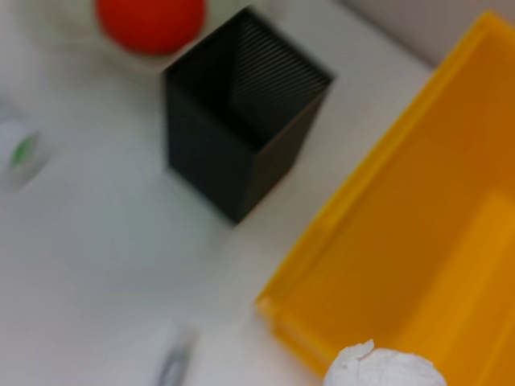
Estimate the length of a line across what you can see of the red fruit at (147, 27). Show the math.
Actual size ≈ 7.4 cm
Endpoints: (103, 27), (201, 27)
Size in pixels = 201 - 103 = 98 px
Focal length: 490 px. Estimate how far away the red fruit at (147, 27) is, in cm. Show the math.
Distance from the camera = focal length × actual size / size in pixels = 490 × 7.4 / 98 = 37.0 cm
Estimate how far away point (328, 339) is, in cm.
33.0
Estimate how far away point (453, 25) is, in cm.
42.1
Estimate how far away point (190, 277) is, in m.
0.334
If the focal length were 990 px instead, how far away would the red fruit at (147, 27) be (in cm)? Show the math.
Distance from the camera = focal length × actual size / size in pixels = 990 × 7.4 / 98 = 74.8 cm
